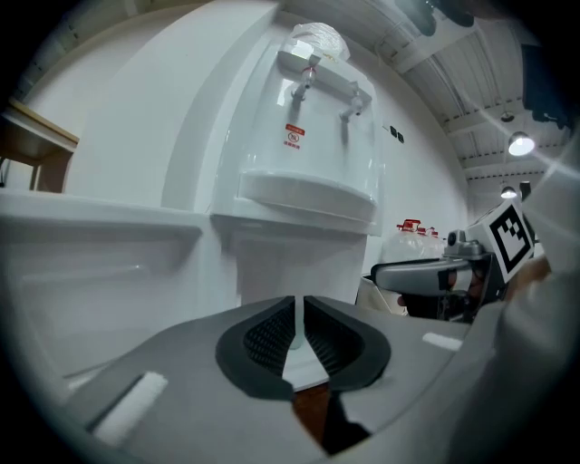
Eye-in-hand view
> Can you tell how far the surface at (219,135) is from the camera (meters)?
0.514 meters
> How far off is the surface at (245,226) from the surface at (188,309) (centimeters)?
14.4 centimeters
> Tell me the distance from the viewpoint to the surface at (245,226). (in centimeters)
20.1 centimeters
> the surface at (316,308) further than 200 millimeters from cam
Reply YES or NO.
NO
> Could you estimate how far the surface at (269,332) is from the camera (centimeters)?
6.8 centimeters
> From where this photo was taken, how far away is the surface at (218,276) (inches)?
7.1 inches
